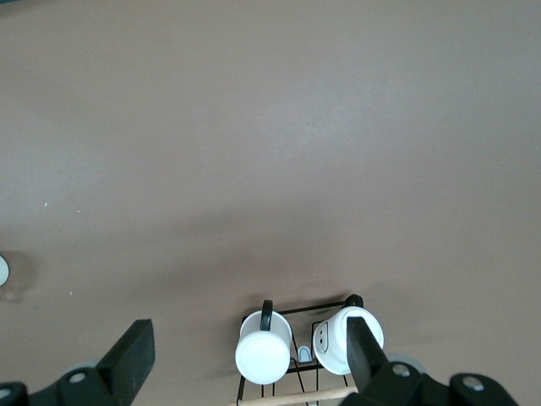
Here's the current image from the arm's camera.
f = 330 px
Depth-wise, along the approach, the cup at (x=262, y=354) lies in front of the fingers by 33.0cm.
